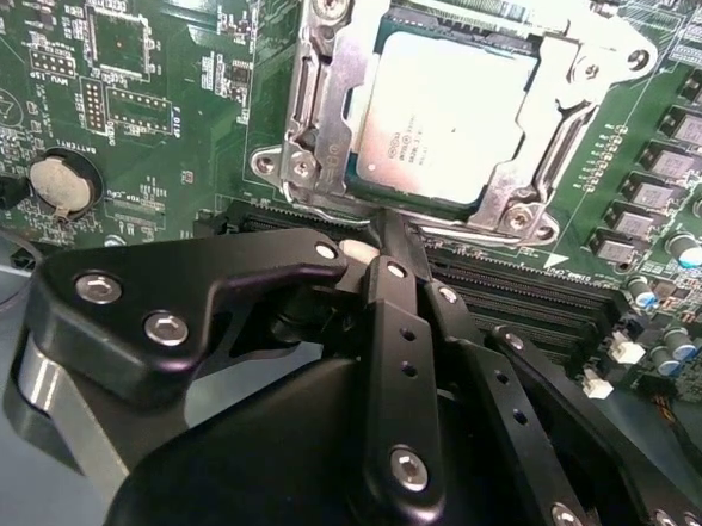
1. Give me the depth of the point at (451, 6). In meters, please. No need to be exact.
0.12
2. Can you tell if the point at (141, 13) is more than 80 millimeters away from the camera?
yes
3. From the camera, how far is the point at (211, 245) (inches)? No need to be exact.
4
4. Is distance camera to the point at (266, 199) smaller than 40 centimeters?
yes
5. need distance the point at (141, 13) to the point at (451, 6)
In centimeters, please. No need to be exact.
8
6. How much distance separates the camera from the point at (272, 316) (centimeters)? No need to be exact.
11
